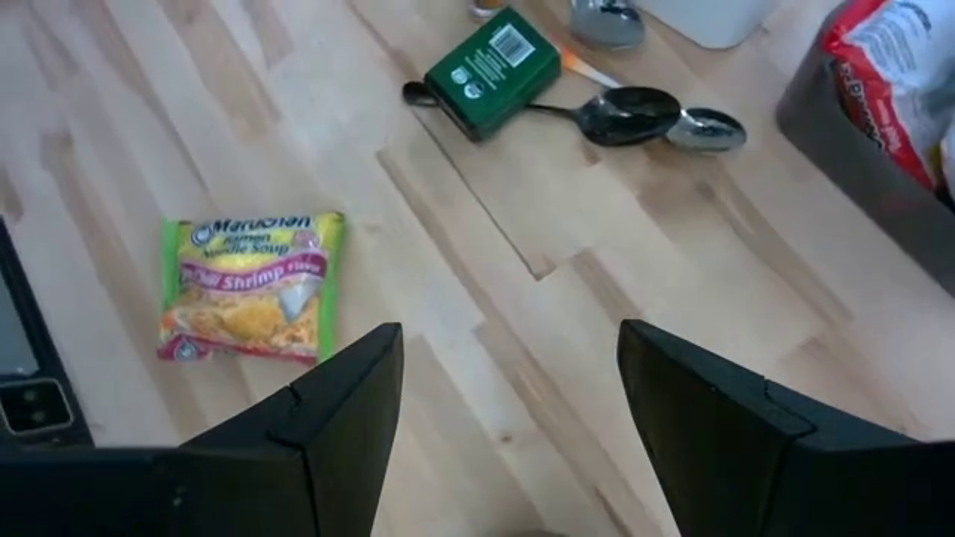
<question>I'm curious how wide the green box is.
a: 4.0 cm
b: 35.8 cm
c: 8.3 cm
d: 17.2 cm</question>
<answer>c: 8.3 cm</answer>
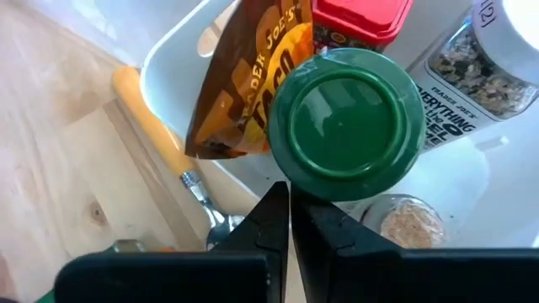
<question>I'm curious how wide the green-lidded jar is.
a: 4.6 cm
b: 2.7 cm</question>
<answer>a: 4.6 cm</answer>
